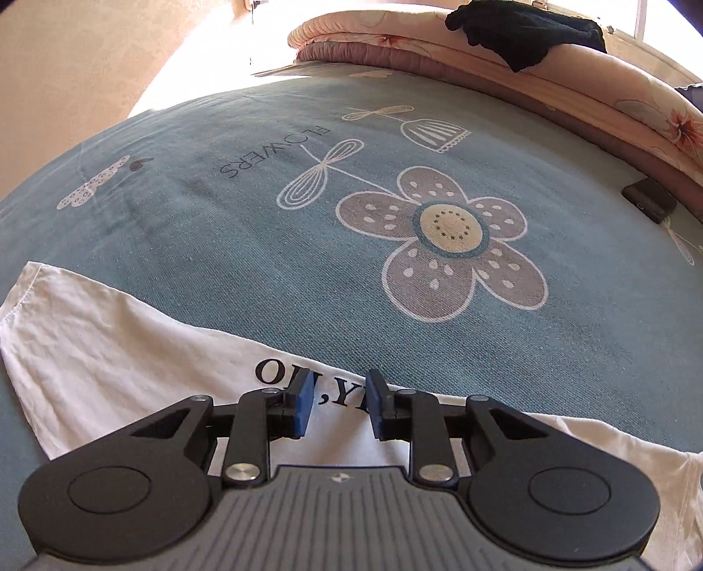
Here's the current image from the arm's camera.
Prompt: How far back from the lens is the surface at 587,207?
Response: 10.7 inches

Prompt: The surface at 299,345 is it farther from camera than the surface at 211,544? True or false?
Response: true

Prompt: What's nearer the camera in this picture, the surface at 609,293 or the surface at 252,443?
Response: the surface at 252,443

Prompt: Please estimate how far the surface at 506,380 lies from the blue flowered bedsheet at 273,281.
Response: 6.2 inches

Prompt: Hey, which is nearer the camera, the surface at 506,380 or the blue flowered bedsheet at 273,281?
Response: the surface at 506,380

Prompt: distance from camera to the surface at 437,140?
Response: 13.4 inches

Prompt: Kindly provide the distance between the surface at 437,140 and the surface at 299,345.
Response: 11.8 inches

